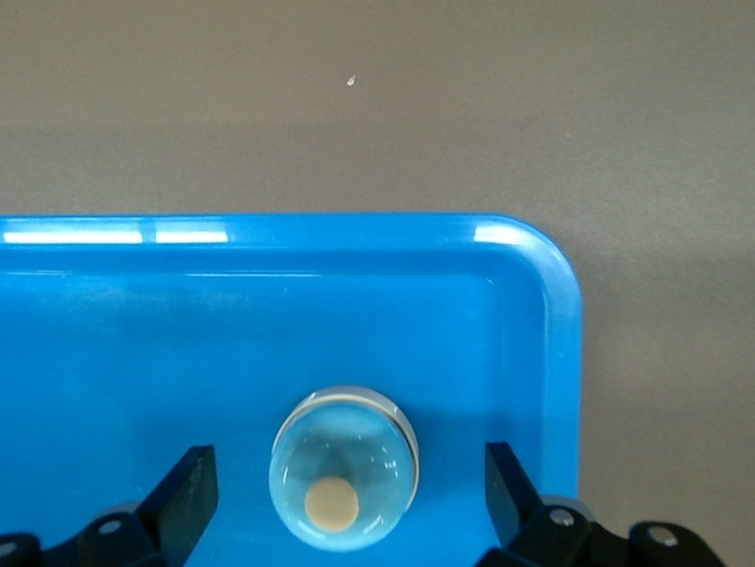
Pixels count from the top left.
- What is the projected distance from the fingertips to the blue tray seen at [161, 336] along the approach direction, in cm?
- 4.9 cm.
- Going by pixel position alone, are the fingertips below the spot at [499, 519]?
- No.
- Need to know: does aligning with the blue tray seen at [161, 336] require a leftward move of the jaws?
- Yes.
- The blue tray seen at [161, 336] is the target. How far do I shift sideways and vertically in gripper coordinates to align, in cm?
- 8.9 cm left / 3.1 cm up.
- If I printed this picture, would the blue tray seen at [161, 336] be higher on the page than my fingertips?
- Yes.
